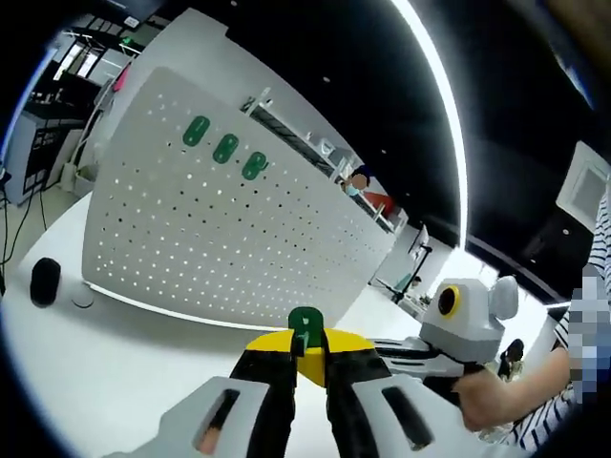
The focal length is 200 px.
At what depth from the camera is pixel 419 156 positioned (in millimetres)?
2641

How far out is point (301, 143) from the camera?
2.550 m

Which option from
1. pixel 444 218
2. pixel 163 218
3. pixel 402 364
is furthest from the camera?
pixel 444 218

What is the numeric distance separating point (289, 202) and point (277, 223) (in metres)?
0.043

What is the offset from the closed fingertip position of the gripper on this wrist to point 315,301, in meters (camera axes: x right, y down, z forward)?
(0.024, 0.126, 0.390)

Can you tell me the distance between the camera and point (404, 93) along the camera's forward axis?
1.701 metres

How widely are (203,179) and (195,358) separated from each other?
0.288 metres

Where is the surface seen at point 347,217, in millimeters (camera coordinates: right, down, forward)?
(87, -40, 438)

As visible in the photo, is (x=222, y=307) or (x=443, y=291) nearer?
(x=443, y=291)

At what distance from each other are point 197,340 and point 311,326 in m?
0.300

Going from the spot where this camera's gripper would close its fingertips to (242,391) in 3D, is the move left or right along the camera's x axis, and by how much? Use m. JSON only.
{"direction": "left", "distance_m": 0.018}

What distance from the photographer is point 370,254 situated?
557 millimetres

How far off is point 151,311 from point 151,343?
0.245ft

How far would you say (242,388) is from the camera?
0.050m

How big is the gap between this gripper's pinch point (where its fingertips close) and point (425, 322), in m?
0.123

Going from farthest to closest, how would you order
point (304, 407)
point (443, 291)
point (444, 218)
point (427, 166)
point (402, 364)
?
point (444, 218) → point (427, 166) → point (304, 407) → point (443, 291) → point (402, 364)

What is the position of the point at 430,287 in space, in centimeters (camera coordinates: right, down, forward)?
(324.3, 138.2, 450.5)

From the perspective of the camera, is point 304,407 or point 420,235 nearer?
point 304,407

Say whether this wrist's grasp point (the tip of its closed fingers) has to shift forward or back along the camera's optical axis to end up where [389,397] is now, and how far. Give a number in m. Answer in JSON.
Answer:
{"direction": "back", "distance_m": 0.081}

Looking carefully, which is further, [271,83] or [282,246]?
[271,83]

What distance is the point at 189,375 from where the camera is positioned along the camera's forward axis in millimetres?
215

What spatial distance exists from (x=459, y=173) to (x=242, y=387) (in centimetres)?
291.1

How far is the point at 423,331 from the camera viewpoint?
0.154 m

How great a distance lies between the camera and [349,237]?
1.555 ft

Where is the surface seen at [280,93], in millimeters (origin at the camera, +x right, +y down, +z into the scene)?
(-392, -2055, 2401)

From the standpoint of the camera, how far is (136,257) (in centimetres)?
23.1

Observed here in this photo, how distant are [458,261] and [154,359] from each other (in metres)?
5.947
